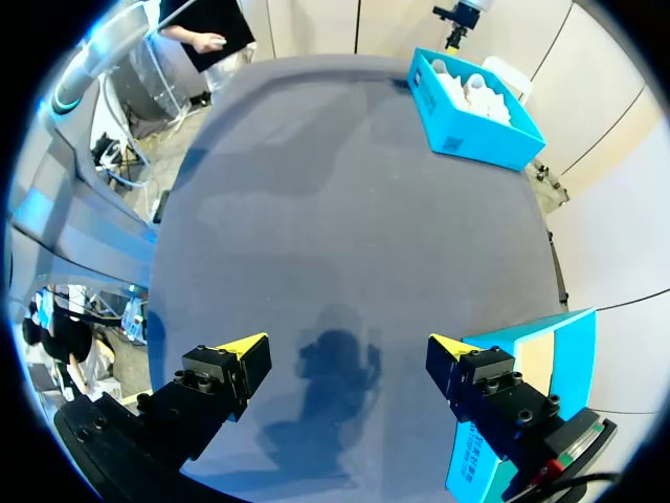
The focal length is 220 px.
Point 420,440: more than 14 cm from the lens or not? Yes.
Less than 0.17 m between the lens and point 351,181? No.
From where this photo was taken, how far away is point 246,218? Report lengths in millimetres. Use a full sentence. Point 246,218 lies at roughly 385 mm from the camera.
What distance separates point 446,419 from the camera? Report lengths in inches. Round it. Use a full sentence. From where the picture was taken, point 446,419 is about 12 in away.
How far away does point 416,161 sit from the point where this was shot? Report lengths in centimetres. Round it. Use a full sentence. The camera sees point 416,161 at a depth of 44 cm.
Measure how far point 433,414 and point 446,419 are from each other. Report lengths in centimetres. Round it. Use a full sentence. Point 433,414 and point 446,419 are 3 cm apart.
